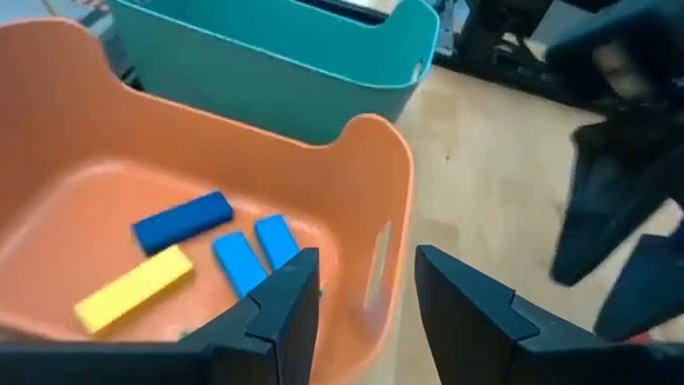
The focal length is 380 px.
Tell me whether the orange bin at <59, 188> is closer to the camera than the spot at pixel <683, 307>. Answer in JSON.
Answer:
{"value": false}
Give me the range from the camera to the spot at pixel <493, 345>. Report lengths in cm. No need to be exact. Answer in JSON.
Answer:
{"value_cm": 7}
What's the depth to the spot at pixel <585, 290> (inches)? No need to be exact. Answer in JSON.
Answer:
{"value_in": 14}
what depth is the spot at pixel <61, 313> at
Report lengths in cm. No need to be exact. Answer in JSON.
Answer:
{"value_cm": 24}
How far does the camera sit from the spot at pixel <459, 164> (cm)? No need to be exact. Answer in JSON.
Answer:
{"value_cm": 42}
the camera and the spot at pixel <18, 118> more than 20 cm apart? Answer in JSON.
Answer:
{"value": true}
